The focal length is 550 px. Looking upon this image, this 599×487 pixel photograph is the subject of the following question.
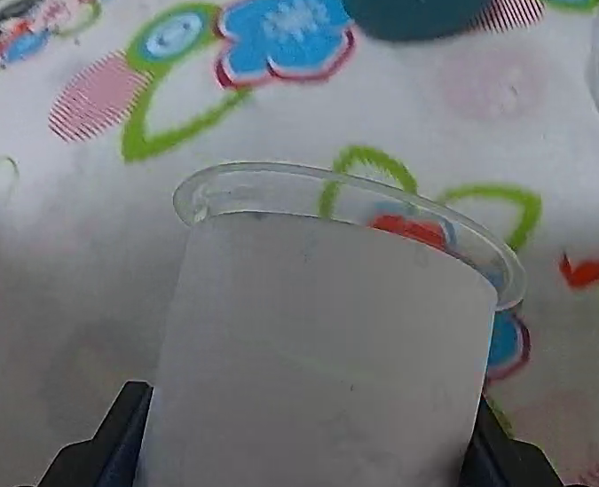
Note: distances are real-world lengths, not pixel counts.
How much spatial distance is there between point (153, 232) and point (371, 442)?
0.14m

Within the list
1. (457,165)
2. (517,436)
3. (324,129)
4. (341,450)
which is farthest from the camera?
(324,129)

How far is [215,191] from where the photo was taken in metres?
0.21

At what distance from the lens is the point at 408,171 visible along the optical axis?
0.19 m

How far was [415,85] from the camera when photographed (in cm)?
20.9

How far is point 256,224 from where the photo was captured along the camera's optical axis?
0.316 ft

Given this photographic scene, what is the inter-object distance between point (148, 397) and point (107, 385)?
3.44 inches

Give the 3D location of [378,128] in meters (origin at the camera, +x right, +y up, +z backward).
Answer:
(0.030, 0.044, -0.203)

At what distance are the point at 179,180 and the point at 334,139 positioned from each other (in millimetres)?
63

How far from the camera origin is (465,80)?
0.20 meters

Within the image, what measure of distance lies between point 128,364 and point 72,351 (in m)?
0.03

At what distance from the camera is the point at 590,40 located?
0.20 m

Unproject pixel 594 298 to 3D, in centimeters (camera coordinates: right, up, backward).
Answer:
(9.1, -1.7, -15.0)

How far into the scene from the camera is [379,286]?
0.09m

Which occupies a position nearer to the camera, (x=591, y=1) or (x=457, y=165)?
(x=457, y=165)

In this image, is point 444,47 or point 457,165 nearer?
point 457,165

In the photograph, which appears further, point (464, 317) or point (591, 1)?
point (591, 1)

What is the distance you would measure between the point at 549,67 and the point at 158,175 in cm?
16.7

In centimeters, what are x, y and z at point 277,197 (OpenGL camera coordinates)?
(-0.8, 1.7, -19.8)

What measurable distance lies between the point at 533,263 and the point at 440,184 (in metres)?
0.04

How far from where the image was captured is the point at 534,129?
0.19m

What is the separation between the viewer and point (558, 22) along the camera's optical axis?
21.0 centimetres

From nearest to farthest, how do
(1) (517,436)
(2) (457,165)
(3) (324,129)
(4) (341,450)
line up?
(4) (341,450)
(1) (517,436)
(2) (457,165)
(3) (324,129)
